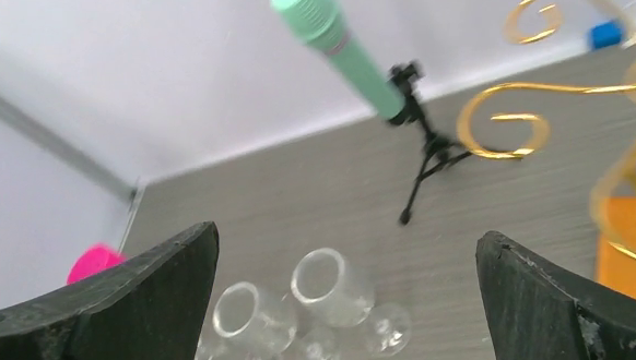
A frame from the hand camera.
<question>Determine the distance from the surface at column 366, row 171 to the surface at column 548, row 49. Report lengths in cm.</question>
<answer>34.0</answer>
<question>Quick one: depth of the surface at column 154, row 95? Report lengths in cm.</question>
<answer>88.8</answer>
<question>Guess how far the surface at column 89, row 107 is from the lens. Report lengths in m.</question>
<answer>0.931</answer>
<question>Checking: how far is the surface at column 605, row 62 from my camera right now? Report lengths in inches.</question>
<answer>25.4</answer>
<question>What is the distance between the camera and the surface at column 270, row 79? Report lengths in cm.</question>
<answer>82.6</answer>
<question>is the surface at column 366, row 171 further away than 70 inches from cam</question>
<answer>Nope</answer>
